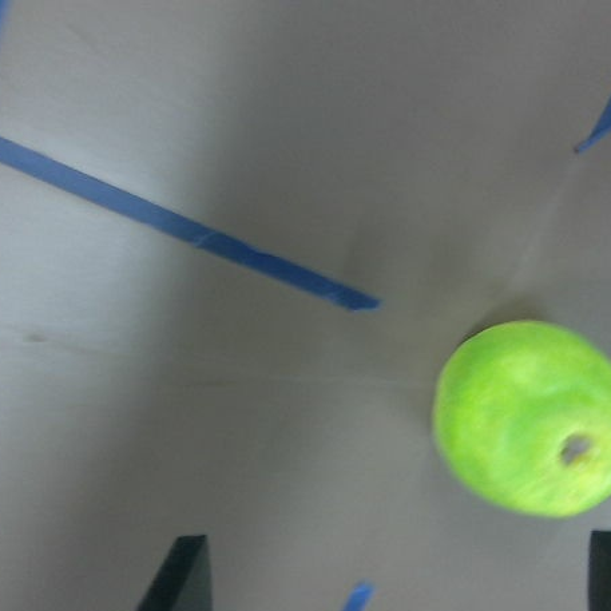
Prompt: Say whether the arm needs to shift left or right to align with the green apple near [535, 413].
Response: Pretty sure it's right.

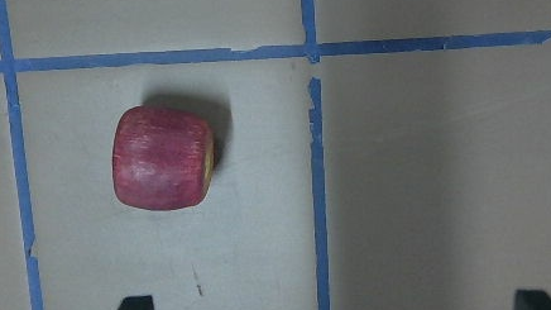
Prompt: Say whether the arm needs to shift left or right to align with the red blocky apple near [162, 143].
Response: Pretty sure it's left.

